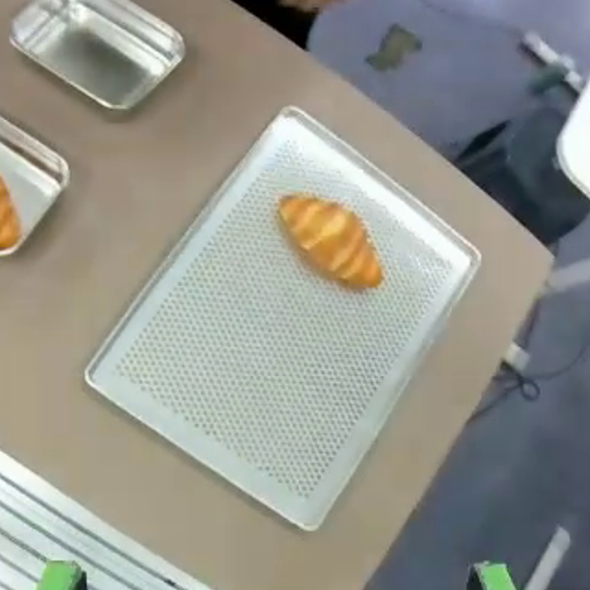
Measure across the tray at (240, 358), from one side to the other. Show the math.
Real size ≈ 30.8 cm
Edge pixels: (181, 238), (401, 393)
Size in the image = √((401 − 181)² + (393 − 238)²) = 269 px
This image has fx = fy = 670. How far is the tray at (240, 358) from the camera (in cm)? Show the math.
Depth = focal length × real size / size in the image = 670 × 30.8 / 269 = 76.7 cm
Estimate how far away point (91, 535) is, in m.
0.811
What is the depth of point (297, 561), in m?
0.738
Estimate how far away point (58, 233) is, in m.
0.690
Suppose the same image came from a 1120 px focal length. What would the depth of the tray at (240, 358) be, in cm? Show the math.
Depth = focal length × real size / size in the image = 1120 × 30.8 / 269 = 128.2 cm
